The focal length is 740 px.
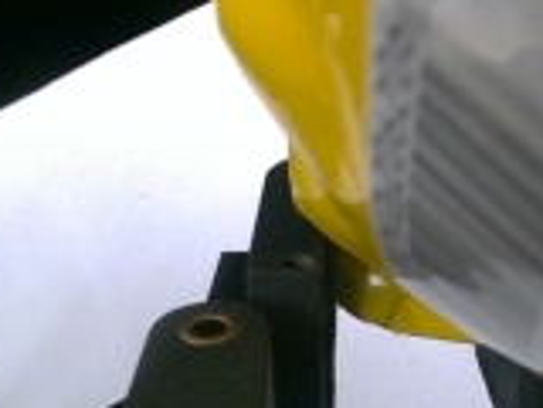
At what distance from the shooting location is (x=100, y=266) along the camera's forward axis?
0.30 m

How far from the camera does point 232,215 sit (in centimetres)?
29.1

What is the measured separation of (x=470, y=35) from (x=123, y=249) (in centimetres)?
26.0

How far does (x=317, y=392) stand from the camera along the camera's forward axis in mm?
86

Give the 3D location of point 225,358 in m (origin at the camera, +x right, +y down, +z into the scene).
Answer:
(-0.004, 0.015, 0.073)

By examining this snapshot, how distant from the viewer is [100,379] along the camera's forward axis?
0.26 m

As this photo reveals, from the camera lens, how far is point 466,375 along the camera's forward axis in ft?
0.72

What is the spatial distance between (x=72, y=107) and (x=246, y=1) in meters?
0.30

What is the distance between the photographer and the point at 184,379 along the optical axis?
71 millimetres

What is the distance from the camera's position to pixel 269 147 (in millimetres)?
307

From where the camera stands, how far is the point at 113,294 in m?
0.29

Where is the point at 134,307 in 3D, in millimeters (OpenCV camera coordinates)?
(-49, 38, 279)

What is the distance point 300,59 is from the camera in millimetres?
73

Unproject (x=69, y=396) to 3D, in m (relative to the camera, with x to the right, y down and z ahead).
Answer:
(-0.068, 0.066, 0.263)

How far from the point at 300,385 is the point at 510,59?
0.165 ft
